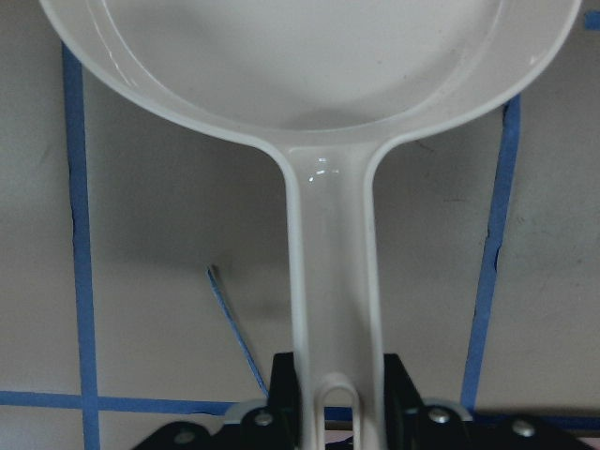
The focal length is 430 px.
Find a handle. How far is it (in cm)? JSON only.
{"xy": [336, 321], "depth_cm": 14.7}
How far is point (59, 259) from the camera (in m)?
0.250
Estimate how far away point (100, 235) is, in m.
0.248
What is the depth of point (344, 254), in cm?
15.0
